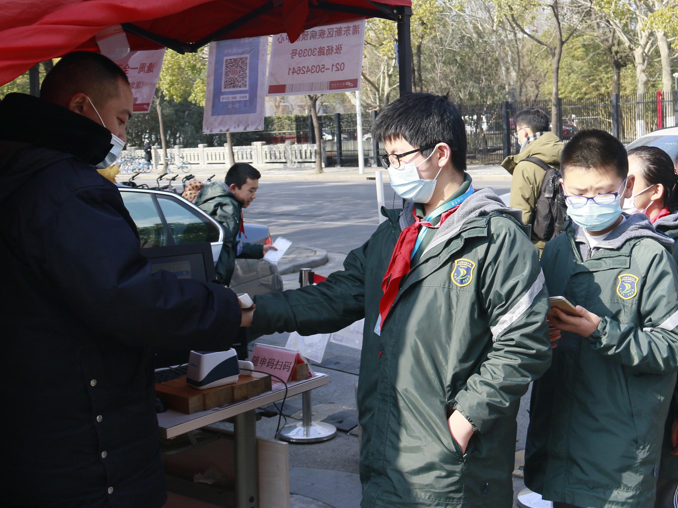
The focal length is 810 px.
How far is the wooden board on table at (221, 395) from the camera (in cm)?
266.4
